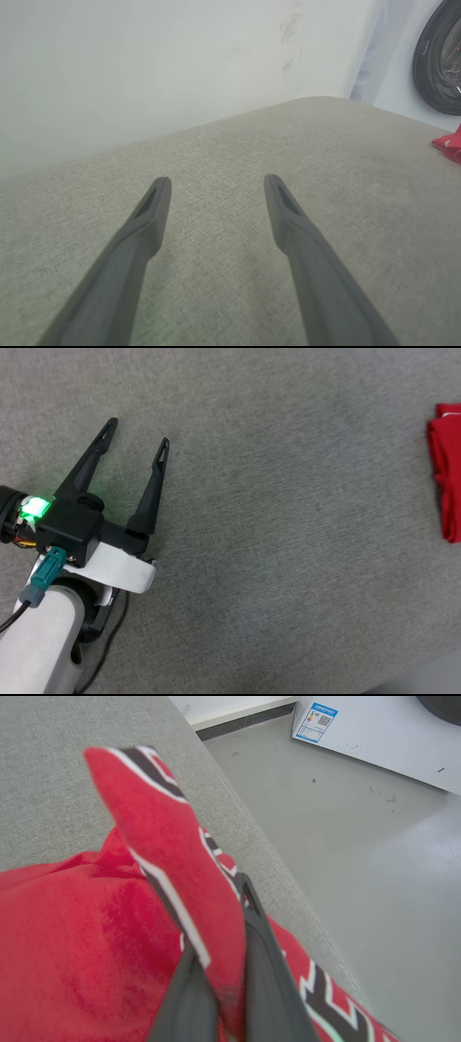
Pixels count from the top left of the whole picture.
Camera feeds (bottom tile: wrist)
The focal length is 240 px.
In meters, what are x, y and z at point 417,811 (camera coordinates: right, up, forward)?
(0.557, 0.173, 0.685)

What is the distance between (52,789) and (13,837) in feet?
0.138

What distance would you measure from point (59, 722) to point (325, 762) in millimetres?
682

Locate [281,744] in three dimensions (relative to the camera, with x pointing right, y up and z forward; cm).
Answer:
(15.1, 37.1, 68.3)

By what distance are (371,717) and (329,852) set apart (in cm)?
35.4

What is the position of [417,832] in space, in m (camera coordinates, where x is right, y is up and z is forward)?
(0.536, 0.105, 0.661)

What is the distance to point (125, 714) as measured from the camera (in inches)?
8.13

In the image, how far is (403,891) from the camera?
590mm

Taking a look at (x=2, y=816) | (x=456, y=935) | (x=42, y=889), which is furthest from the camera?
(x=456, y=935)

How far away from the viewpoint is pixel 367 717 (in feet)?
1.879

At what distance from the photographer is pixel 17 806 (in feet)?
0.493

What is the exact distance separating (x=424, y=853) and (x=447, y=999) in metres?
0.369

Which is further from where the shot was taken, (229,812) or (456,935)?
(456,935)

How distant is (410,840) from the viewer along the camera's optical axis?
650 millimetres

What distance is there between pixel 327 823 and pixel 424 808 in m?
0.347

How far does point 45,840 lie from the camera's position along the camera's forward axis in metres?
0.147

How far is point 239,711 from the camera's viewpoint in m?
0.574

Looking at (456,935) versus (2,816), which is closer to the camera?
(2,816)

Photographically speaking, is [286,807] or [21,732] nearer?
[21,732]

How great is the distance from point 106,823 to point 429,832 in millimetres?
841

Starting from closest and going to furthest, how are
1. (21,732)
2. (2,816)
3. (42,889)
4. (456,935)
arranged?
1. (42,889)
2. (2,816)
3. (21,732)
4. (456,935)

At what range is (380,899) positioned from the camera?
0.571 m

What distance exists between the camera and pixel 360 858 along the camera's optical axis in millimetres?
601
